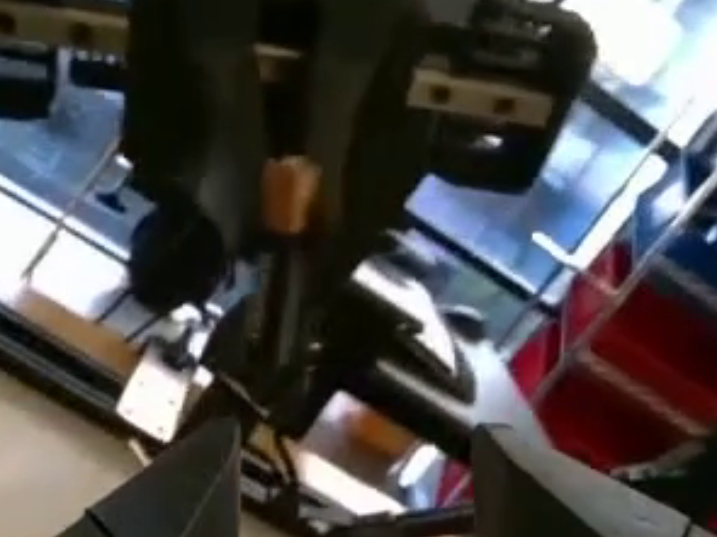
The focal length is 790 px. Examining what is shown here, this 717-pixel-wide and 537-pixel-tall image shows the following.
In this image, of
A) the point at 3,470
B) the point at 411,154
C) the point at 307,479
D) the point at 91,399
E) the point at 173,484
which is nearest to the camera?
the point at 173,484

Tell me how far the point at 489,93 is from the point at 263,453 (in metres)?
0.543

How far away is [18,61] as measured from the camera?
211 millimetres

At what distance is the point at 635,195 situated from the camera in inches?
106.97

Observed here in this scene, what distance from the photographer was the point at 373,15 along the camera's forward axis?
0.196 meters

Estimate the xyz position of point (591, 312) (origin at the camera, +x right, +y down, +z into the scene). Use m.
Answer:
(0.659, 0.129, 2.343)

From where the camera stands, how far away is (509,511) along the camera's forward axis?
0.087 meters

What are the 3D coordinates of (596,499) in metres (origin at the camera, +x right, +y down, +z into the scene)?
(0.023, 0.023, 0.078)

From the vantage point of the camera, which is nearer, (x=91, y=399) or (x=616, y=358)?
(x=91, y=399)

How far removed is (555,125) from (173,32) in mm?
115

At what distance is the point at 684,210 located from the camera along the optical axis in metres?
2.304

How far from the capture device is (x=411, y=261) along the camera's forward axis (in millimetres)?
1200

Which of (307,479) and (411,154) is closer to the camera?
(411,154)

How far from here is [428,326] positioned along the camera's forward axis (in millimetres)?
1183

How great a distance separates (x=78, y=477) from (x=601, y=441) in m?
2.034

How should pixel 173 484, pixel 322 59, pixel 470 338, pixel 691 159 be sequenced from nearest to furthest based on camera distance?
pixel 173 484
pixel 322 59
pixel 470 338
pixel 691 159

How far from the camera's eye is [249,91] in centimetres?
17.2

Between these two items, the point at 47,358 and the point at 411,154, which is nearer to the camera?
the point at 411,154

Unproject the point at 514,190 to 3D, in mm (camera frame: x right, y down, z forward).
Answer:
(47, -24, 252)

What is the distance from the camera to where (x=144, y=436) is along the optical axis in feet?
2.027

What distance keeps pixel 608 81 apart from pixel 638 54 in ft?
0.463

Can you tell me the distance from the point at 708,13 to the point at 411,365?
8.958ft

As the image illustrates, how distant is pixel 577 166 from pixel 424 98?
330.1 cm
